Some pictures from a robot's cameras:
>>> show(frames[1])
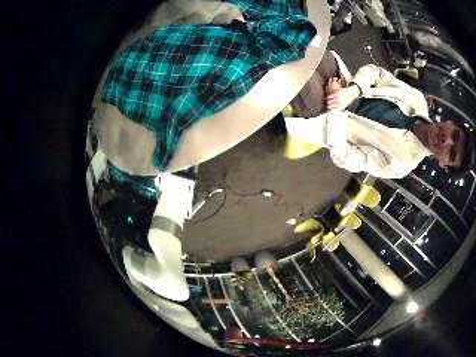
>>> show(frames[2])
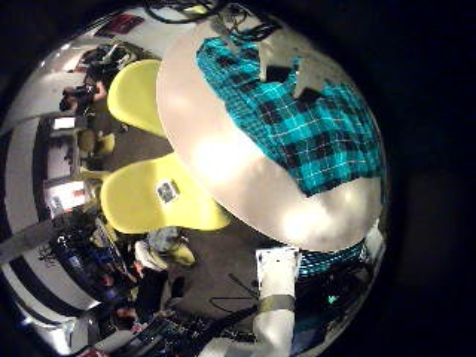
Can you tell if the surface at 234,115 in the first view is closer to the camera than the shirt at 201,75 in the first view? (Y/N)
N
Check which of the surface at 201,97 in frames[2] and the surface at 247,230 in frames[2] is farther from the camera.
The surface at 247,230 in frames[2]
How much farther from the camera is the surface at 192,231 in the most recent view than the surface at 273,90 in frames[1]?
113.1 centimeters
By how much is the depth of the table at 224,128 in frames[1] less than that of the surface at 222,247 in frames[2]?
98.6 centimeters
